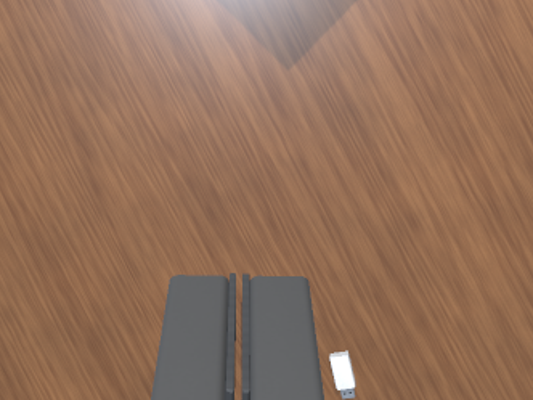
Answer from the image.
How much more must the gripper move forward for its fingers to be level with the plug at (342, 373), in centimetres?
23.7cm

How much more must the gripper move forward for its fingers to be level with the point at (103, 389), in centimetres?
26.3cm

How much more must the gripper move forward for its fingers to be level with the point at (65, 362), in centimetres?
27.3cm

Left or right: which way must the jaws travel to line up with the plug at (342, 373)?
Right

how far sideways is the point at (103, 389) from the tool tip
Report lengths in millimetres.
Left by 92mm

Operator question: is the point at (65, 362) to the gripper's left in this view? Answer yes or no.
Yes

